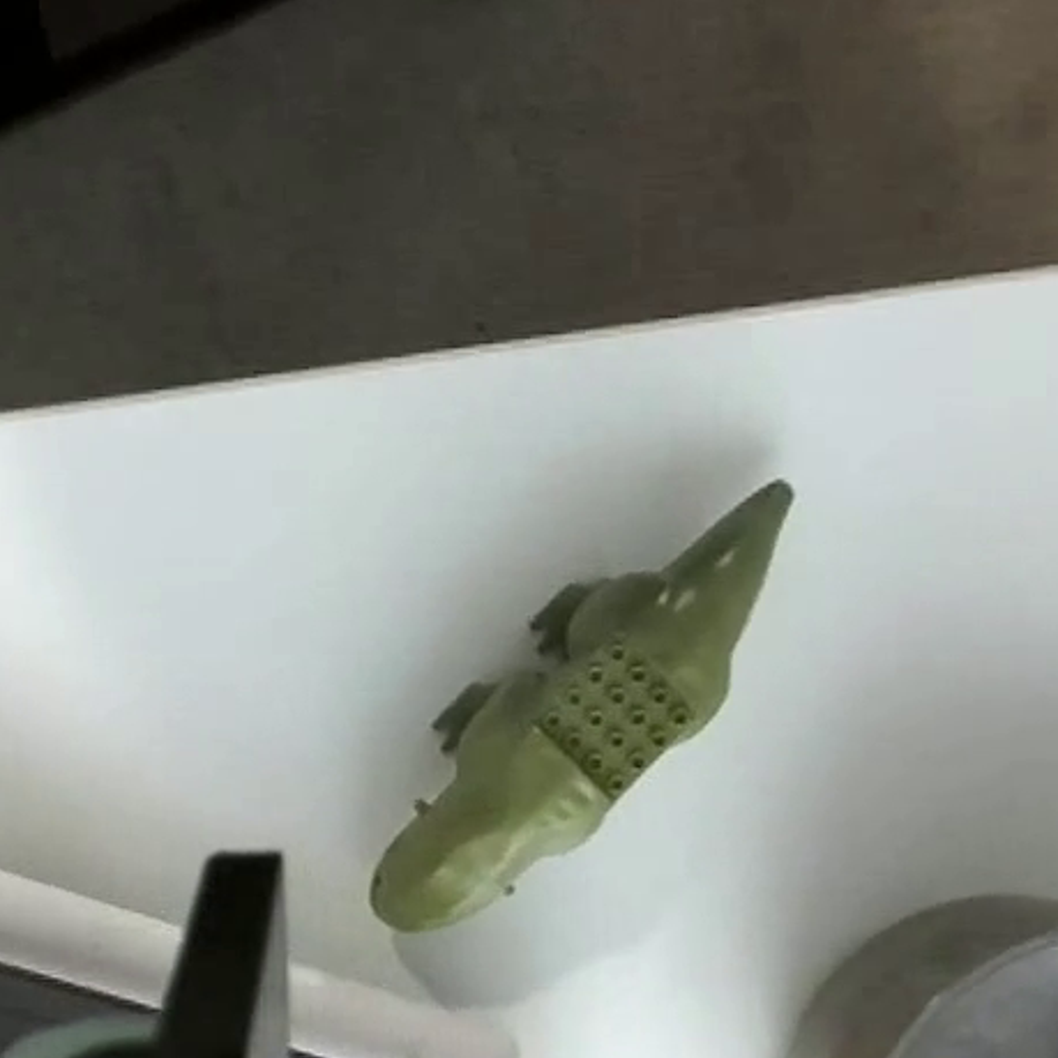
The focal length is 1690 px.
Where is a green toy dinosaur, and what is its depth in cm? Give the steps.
Pixel: (558, 736)
Edges: (376, 913), (792, 498)
Apparent size = sqrt((792 - 376)**2 + (913 - 498)**2) = 588 px
Real size ~ 16.4 cm
Distance = focal length * real size / apparent size = 1690 * 16.4 / 588 = 47.1 cm
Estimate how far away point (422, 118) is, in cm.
116.1
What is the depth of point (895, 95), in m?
1.201
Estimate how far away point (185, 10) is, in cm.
103.0
